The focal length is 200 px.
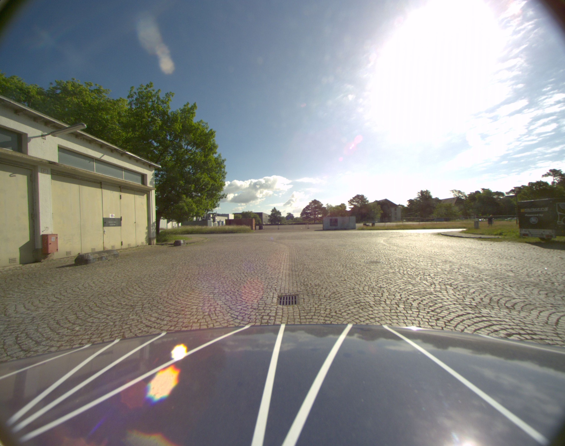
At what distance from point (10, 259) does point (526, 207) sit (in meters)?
23.5

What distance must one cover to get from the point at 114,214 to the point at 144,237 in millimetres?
2632

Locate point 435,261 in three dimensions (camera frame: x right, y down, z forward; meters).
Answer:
(6.20, 1.47, 8.08)

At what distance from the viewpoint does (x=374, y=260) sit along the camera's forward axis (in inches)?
316

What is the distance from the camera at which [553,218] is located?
1006 cm

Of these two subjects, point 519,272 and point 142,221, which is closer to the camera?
point 519,272

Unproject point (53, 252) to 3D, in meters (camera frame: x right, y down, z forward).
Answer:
(-9.09, 1.07, 7.82)

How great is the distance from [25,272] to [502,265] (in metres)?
16.5

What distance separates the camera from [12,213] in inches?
275

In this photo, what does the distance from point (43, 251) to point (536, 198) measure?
306 feet

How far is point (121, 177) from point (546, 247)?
75.6ft

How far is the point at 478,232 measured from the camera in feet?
57.6

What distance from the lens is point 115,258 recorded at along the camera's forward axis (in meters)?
8.20

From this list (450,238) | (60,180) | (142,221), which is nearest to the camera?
(60,180)

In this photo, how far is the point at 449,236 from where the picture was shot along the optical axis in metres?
17.8

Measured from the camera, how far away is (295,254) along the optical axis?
34.2 ft

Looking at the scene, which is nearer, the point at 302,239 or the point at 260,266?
the point at 260,266

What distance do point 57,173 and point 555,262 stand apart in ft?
62.9

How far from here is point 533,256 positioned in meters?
7.92

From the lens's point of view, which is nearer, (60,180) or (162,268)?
(162,268)

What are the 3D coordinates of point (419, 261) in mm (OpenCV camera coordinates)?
(5493, 1443, 8016)

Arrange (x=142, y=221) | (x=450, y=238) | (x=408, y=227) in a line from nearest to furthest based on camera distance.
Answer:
(x=142, y=221) → (x=450, y=238) → (x=408, y=227)

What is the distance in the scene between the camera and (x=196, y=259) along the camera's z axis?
9.05m
